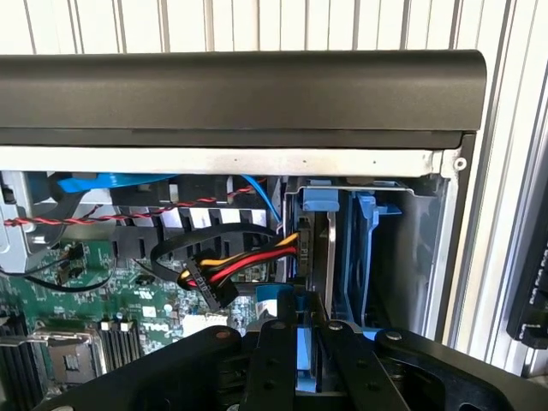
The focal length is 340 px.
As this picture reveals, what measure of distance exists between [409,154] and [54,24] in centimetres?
33.2

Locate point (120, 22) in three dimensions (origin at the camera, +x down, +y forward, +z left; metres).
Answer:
(-0.165, 0.294, 0.135)

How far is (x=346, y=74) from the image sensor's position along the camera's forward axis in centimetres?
12.9

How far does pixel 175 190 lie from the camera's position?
218mm

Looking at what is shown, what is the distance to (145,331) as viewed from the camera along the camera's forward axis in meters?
0.354

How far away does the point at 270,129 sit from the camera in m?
0.135

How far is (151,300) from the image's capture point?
13.48 inches

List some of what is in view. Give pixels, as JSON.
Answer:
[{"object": "nearby power cable", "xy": [230, 265]}]

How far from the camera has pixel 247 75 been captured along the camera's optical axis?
132 mm

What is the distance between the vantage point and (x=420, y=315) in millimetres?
168

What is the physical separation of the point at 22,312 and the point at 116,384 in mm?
376

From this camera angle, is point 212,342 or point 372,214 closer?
point 212,342

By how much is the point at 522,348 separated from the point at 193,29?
0.451 m

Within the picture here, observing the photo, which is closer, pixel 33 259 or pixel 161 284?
pixel 33 259

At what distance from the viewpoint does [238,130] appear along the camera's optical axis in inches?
5.37

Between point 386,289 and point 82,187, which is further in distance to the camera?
point 386,289

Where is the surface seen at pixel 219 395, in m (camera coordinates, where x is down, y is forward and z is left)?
(0.054, 0.097, 0.016)

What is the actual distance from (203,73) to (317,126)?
0.050 meters
